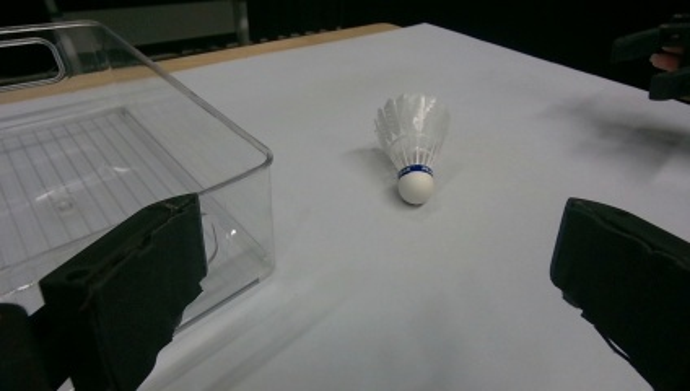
- the surface at x=684, y=160 to the surface at x=379, y=370 depth separation: 18.5 cm
- distance from camera to the surface at x=8, y=258: 19.6 cm
- estimated 3D distance, the surface at x=617, y=127 to the surface at x=204, y=36: 159.3 cm
- which farther the surface at x=619, y=134 or the surface at x=204, y=36: the surface at x=204, y=36
